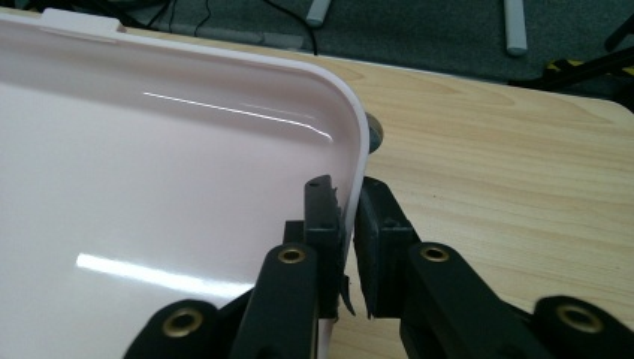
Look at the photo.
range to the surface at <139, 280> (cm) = 15.4
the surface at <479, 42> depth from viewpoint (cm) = 124.5
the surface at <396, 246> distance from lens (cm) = 7.8
